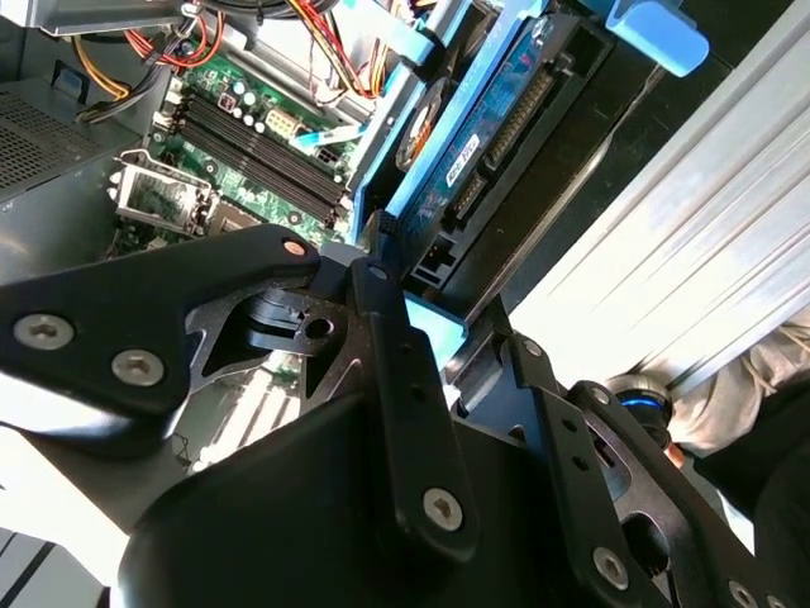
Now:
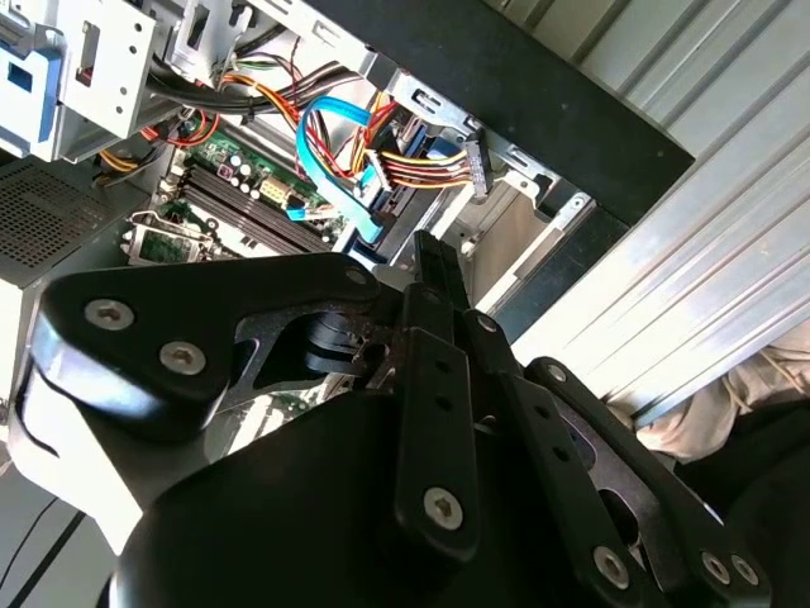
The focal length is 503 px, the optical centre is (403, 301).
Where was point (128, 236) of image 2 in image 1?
[116, 178]
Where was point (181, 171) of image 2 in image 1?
[178, 99]
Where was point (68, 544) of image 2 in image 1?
[42, 567]
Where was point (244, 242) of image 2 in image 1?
[246, 187]
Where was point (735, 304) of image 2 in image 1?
[784, 250]
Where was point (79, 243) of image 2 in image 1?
[58, 172]
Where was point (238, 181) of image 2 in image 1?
[241, 112]
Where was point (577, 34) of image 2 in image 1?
out of view
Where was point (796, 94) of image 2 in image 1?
out of view
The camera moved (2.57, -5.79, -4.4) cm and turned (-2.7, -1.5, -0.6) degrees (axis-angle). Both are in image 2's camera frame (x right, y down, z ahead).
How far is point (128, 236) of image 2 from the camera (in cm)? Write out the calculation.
In image 1: (116, 178)
Lens distortion: small
Corrected for the turn = (116, 178) rotated by (2.7, 1.5, 0.6) degrees = (131, 152)
Parallax in y = 152 - 236 = -84 px
Pixels from centre = 152 - 301 = -149 px
Depth = (focal length * move down - pixels from centre * move ahead) / parallax = (503 * (-5.79) - (-149) * (-4.4)) / (-84) = (-2912.37 - 655.6) / (-84) = -3567.97 / (-84) = 42.5 cm
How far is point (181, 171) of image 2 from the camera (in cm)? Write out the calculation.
In image 1: (178, 99)
Lens distortion: small
Corrected for the turn = (178, 99) rotated by (2.7, 1.5, 0.6) degrees = (191, 71)
Parallax in y = 71 - 171 = -100 px
Pixels from centre = 71 - 301 = -230 px
Depth = (focal length * move down - pixels from centre * move ahead) / parallax = (503 * (-5.79) - (-230) * (-4.4)) / (-100) = (-2912.37 - 1012) / (-100) = -3924.37 / (-100) = 39.2 cm
